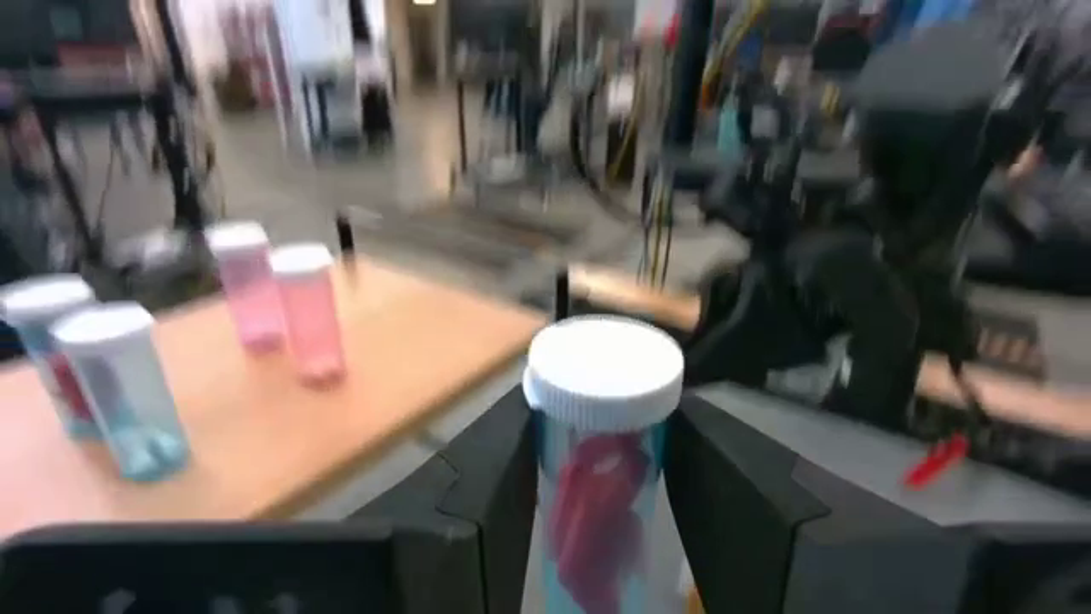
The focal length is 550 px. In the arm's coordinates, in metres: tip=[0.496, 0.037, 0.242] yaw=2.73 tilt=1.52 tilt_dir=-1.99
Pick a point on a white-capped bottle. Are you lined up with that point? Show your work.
White-capped bottle: pixel (600, 452)
Where the gripper would land, going straight down: (601, 408)
Error right in the image ≈ -0.003 m
Error up in the image ≈ -0.021 m
Image right, in the arm's axes = (cos(yaw), sin(yaw)) = (cos(2.73), sin(2.73)) = (-0.916, 0.400)
Image up, in the arm's axes = (-sin(yaw), cos(yaw)) = (-0.400, -0.916)
Move = error right × image right + error up × image up = -0.003 × (-0.916, 0.400) + (-0.021) × (-0.400, -0.916) = (0.011, 0.018) m
New position = tip + move = (0.496, 0.037) + (0.011, 0.018) = (0.507, 0.055) m
Length of the move = √(0.011² + 0.018²) = 0.021 m
Lined up (within 0.02 m)? 0.021 ≥ 0.02, so no
